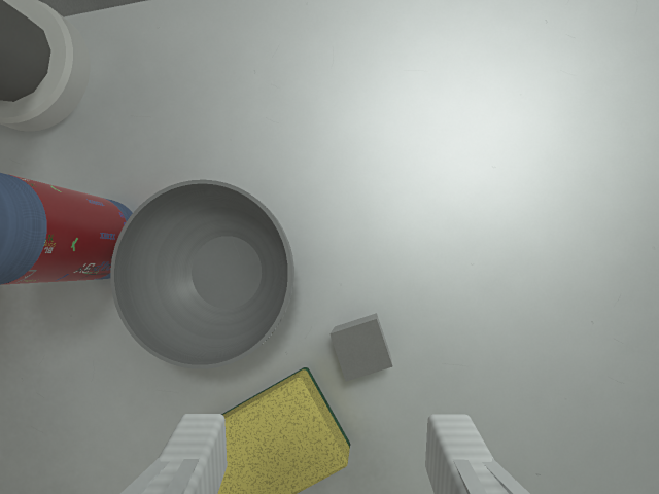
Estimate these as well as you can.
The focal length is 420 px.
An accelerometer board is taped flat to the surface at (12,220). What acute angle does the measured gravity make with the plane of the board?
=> ~29 deg
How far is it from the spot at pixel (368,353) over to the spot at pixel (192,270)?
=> ~13.1 cm
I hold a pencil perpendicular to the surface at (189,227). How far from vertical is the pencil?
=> ~42 deg
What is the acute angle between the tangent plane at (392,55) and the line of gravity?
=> ~90 deg
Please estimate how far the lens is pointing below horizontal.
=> ~83 deg
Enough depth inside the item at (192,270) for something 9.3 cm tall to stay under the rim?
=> No
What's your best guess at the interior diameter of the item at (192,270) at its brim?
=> ~10.3 cm
